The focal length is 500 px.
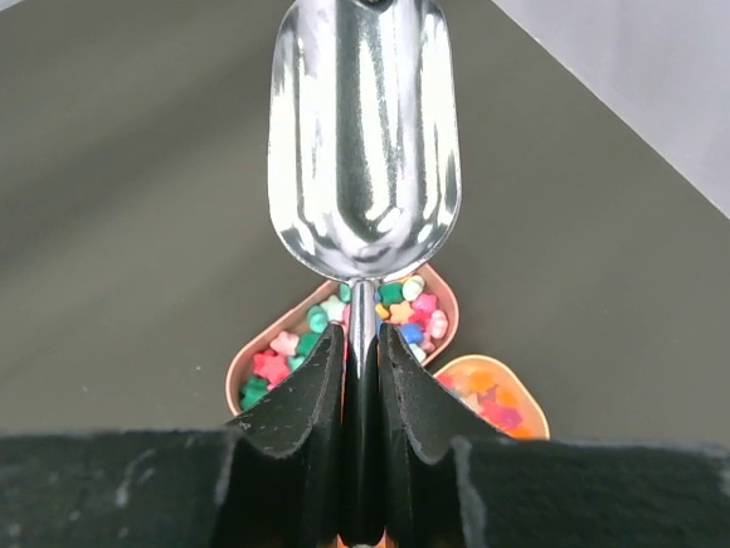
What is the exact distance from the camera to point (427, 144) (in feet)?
0.484

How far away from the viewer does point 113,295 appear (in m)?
0.435

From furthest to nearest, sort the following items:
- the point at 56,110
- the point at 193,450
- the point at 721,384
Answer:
1. the point at 56,110
2. the point at 721,384
3. the point at 193,450

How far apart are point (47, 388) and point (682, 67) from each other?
605 millimetres

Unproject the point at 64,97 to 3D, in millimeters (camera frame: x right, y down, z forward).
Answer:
(-302, -177, 496)

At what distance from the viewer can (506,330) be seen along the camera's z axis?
0.432 meters

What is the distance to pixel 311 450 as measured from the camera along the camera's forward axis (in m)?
0.067

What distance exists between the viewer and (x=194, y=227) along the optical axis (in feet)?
1.494

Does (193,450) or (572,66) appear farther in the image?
(572,66)

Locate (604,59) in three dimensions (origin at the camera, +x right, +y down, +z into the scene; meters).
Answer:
(0.238, -0.212, 0.476)

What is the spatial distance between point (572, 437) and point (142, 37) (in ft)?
1.880

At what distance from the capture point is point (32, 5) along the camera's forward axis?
530 millimetres

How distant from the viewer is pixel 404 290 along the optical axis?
1.383ft

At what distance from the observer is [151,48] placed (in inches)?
20.27

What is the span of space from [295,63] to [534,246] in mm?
352

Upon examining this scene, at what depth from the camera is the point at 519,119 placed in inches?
19.67

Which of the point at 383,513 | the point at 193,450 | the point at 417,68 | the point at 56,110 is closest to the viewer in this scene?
the point at 193,450

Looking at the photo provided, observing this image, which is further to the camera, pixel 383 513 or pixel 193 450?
pixel 383 513

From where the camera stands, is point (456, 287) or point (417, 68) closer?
point (417, 68)

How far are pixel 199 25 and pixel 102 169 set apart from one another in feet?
0.621

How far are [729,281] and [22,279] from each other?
645 millimetres

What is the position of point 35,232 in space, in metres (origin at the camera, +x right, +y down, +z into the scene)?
(-0.299, -0.038, 0.451)

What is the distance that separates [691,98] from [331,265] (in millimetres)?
445
